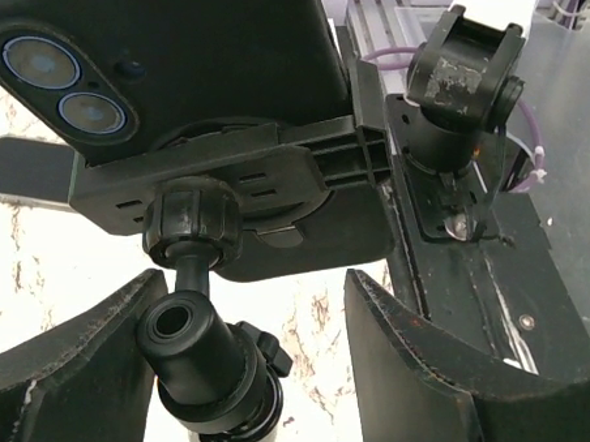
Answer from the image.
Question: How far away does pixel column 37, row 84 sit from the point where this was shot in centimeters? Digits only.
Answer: 11.5

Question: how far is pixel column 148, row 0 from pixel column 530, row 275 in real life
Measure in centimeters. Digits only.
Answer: 41.8

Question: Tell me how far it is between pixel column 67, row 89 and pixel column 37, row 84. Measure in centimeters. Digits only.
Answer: 0.6

